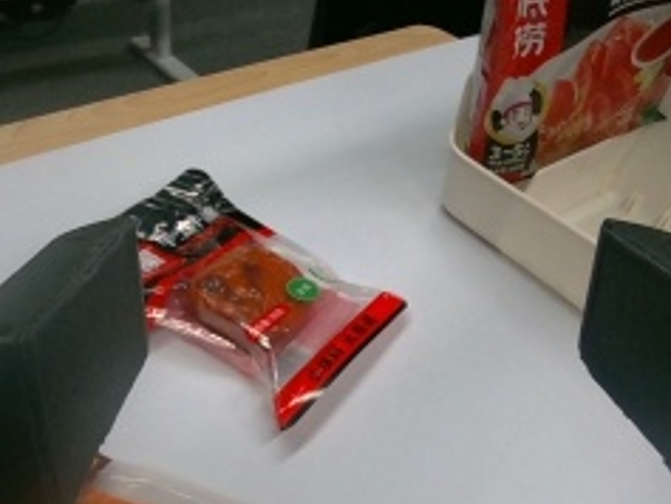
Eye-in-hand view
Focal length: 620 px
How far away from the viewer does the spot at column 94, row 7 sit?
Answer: ~217.7 cm.
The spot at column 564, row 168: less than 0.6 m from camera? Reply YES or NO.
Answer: YES.
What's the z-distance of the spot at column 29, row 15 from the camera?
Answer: ~197.8 cm.
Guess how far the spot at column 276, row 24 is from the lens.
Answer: ~227.5 cm.
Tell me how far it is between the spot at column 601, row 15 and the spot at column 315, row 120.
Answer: ~21.4 cm.
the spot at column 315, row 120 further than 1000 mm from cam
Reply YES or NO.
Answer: NO.
